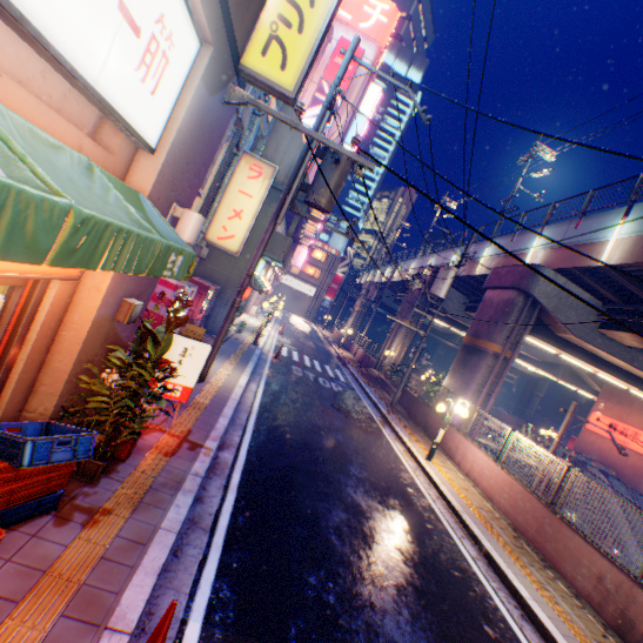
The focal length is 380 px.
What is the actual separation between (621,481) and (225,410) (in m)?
27.9

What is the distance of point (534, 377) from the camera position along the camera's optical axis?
189 ft

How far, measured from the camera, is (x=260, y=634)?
405cm

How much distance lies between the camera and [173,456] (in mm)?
6253

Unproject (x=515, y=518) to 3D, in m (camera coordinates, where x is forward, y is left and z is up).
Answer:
(10.02, -5.35, -5.44)

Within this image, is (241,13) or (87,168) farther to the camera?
(241,13)

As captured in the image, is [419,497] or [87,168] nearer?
[87,168]

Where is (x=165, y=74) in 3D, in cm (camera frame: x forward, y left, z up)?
(386, 155, 245)

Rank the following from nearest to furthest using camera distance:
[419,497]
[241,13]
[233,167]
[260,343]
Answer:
[241,13]
[419,497]
[233,167]
[260,343]

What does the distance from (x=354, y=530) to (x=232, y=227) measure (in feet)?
33.7

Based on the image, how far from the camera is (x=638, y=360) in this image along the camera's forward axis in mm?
17785

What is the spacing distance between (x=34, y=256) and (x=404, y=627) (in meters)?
6.04

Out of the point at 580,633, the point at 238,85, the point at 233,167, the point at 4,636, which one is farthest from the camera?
the point at 233,167

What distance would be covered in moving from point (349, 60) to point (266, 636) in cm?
1188

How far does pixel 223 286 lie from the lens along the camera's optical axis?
56.6 ft

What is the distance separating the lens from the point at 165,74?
3.86 meters

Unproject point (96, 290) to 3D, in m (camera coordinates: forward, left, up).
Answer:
(4.46, 2.57, 0.35)

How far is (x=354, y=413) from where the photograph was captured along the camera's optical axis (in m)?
15.4

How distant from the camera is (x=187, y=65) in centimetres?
418

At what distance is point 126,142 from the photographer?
4.06 metres

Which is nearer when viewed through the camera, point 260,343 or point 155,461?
point 155,461

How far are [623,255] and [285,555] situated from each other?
15.3 m

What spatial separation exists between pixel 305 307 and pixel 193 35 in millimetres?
60350
